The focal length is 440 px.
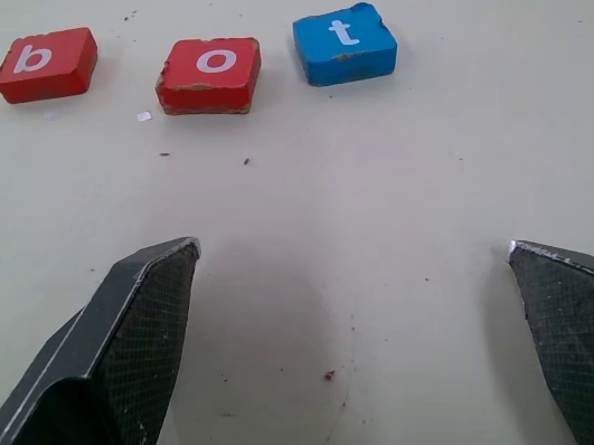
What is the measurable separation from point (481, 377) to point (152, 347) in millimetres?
67

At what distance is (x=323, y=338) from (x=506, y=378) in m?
0.04

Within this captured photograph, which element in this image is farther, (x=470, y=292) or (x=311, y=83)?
(x=311, y=83)

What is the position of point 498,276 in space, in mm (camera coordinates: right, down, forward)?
(48, 13, 108)

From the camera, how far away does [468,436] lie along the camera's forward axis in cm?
8.7

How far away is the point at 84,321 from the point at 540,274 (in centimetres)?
8.2

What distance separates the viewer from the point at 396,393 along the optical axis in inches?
3.67

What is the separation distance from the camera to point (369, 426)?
8.9cm

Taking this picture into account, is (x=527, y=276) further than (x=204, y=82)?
No

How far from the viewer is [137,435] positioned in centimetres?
6.6

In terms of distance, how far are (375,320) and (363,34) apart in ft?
0.33

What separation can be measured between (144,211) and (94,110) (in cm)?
5.5

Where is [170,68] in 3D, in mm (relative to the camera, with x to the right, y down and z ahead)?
(-42, -51, 146)

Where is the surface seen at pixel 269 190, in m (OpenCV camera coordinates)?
(-0.008, -0.009, 0.127)

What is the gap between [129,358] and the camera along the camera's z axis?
65mm

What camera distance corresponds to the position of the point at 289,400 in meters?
0.09

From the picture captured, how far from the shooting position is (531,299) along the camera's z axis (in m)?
0.09

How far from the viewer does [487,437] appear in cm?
8.7

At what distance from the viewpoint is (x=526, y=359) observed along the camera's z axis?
3.76 inches

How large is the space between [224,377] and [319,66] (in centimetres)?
10.2

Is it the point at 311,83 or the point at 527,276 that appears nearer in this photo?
the point at 527,276
